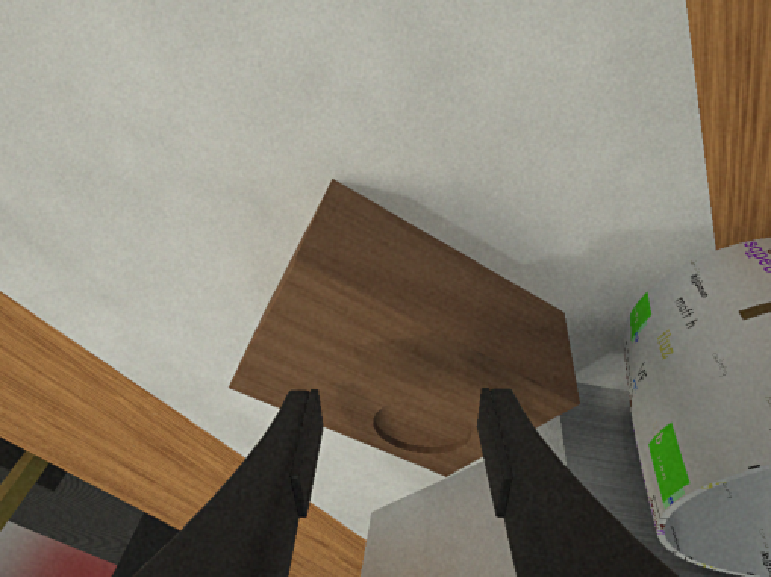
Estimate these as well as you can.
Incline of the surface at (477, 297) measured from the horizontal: 90°
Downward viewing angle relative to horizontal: 48°
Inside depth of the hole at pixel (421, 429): 3 mm
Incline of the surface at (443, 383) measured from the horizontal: 0°
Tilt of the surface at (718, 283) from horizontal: 83°
